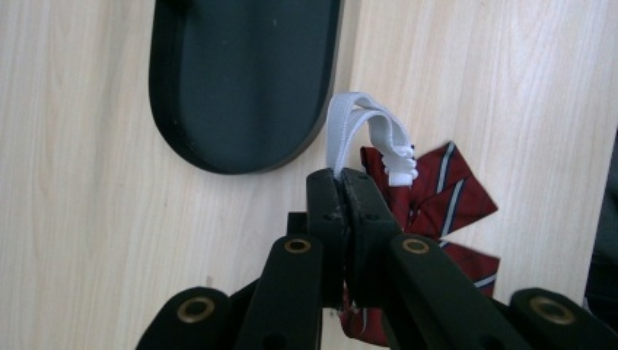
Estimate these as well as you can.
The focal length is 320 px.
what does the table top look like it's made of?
it looks like light wood or a wood-effect laminate.
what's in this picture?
a black gripper is over a light wood-look table, at the white strap of a dark red striped bow tie, with a dark rounded tray nearby.
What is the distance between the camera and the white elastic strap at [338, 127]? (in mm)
The white elastic strap at [338, 127] lies at roughly 117 millimeters from the camera.
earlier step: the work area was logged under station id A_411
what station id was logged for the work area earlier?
the station id was A_411.
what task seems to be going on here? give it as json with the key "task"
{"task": "picking up or handling a red striped bow tie by its white strap"}
